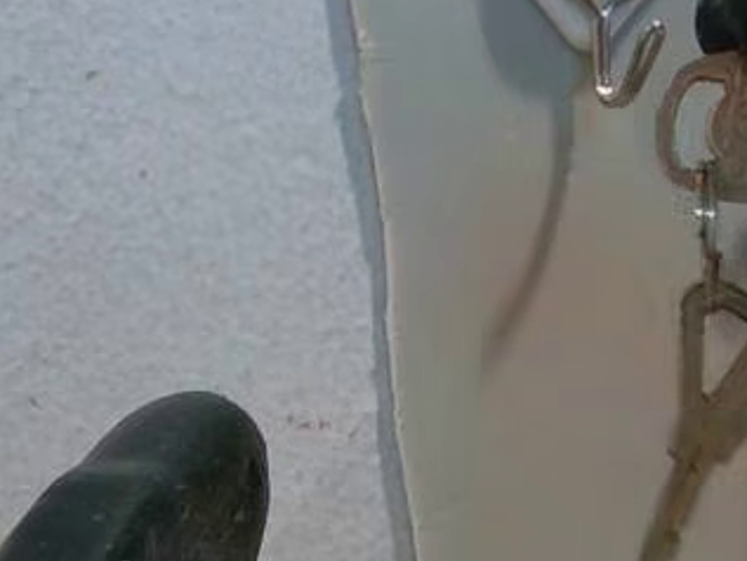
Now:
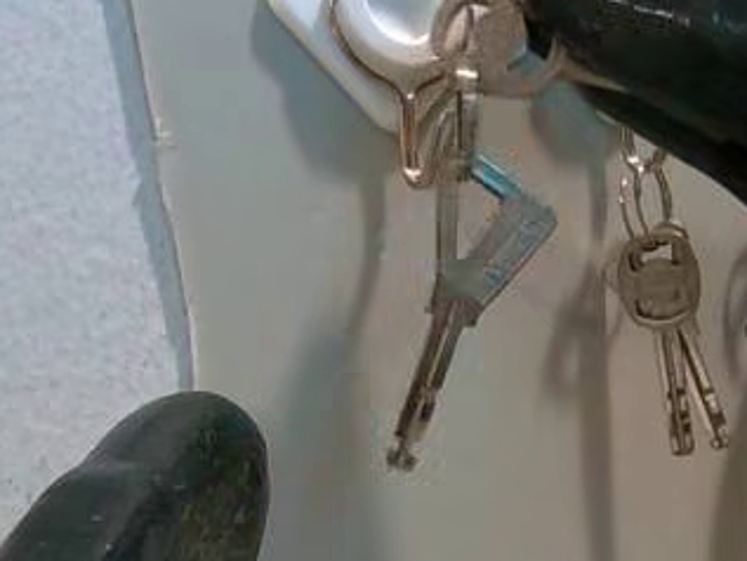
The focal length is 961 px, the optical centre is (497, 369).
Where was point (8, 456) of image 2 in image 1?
[214, 365]
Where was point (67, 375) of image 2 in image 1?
[269, 287]
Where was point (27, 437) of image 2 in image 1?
[231, 347]
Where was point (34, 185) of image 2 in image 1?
[244, 95]
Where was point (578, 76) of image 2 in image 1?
moved
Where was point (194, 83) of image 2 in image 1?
out of view
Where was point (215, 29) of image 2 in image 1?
out of view
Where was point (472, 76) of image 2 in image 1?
moved
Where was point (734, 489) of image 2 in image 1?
out of view
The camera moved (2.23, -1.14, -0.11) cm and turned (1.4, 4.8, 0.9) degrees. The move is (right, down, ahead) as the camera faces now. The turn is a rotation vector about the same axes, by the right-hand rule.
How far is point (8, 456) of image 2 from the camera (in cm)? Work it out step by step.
In image 1: (214, 365)
Lens distortion: small
Without the rotation = (214, 365) rotated by (-1.4, -4.8, -0.9) degrees = (124, 394)
Disparity in x = 124 − 8 = 116 px
Pixels from centre = 124 − 497 = -373 px
Depth = (focal length × move right − pixels from centre × move ahead) / disparity = (961 × 2.23 − (-373) × (-0.11)) / 116 = (2143.03 − 41.03) / 116 = 2102 / 116 = 18.1 cm
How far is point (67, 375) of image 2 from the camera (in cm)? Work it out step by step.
In image 1: (269, 287)
Lens distortion: small
Without the rotation = (269, 287) rotated by (-1.4, -4.8, -0.9) degrees = (181, 313)
Disparity in x = 181 − 67 = 114 px
Pixels from centre = 181 − 497 = -316 px
Depth = (focal length × move right − pixels from centre × move ahead) / disparity = (961 × 2.23 − (-316) × (-0.11)) / 114 = (2143.03 − 34.76) / 114 = 2108.27 / 114 = 18.5 cm
